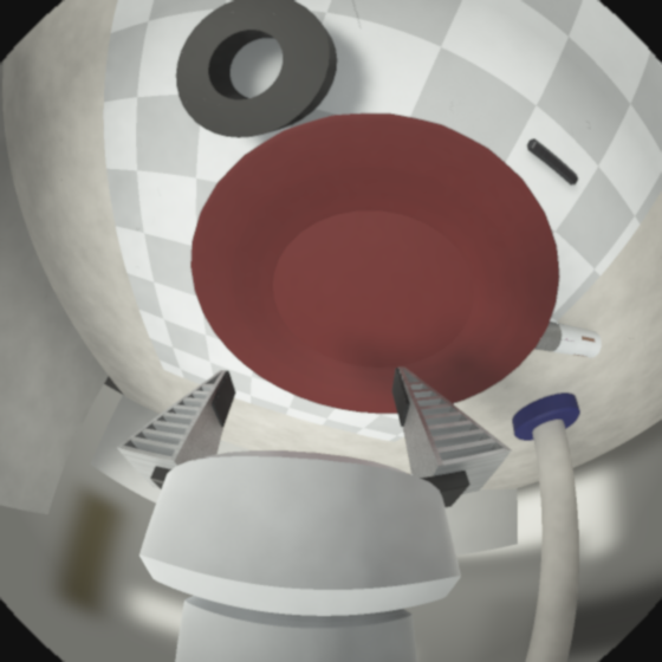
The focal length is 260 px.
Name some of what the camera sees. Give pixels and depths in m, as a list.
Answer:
- plate (375,261): 0.138 m
- battery (570,341): 0.129 m

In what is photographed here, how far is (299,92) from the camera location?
6.9cm

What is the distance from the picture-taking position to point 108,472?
0.382 metres

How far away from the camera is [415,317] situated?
0.162 meters

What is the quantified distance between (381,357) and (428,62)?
0.187 m

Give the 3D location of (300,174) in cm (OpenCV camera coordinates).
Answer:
(-1.3, -6.6, 9.8)

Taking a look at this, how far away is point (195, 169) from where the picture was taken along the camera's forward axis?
4.42 inches

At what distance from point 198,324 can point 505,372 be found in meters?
0.252

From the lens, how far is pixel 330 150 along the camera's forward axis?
0.086 metres

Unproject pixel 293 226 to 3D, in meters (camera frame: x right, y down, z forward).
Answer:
(-0.019, -0.054, 0.127)

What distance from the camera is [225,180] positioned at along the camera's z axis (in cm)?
9.6

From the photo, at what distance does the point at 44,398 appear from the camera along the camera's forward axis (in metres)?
0.291

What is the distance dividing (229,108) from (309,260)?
0.298 ft

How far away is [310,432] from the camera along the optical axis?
0.363 m

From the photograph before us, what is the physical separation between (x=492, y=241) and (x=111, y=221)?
25.5 cm

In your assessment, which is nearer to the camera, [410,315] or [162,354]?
[410,315]

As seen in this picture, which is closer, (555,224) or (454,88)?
(454,88)

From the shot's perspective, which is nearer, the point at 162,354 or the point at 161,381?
the point at 162,354
